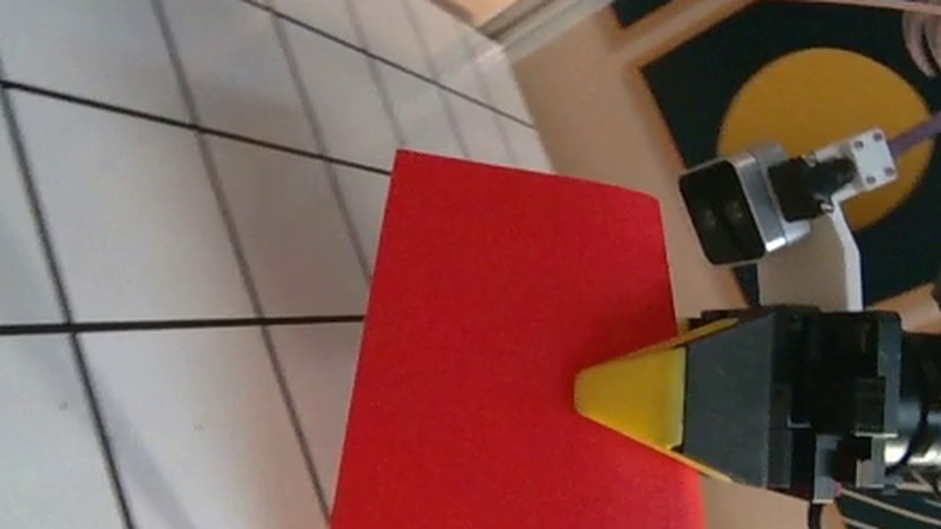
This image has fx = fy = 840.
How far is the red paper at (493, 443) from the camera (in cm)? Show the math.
True size ≈ 12.1 cm
Opposite edges: (351, 419), (694, 478)
Size in the image = sqrt((694 - 351)^2 + (478 - 419)^2) = 348 px
Depth = focal length * true size / size in the image = 840 * 12.1 / 348 = 29.2 cm
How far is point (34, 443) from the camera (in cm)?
26.5
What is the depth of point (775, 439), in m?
0.283
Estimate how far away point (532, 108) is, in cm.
90.6
